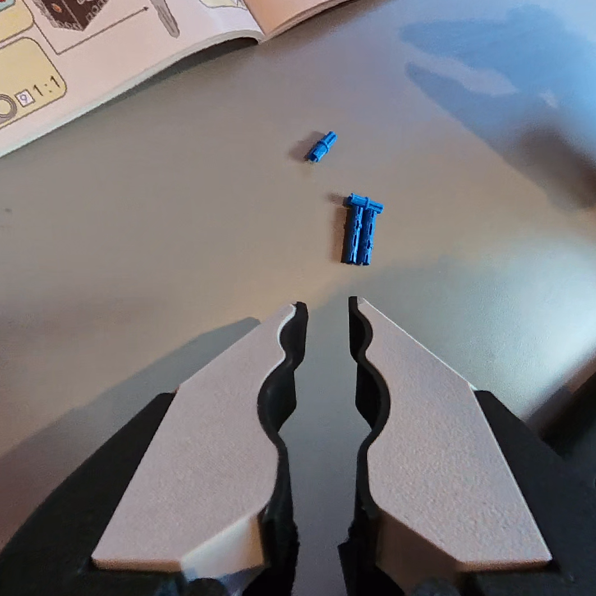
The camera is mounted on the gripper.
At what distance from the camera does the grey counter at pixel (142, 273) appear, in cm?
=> Roughly 16.9 centimetres from the viewpoint.
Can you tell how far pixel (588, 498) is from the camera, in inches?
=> Around 2.6 inches.
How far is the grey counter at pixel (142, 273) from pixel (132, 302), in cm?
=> 1.1 centimetres
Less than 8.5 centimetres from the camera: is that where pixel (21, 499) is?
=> no
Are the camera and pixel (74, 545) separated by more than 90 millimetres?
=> no
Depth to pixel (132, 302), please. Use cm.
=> Depth: 16.6 centimetres.
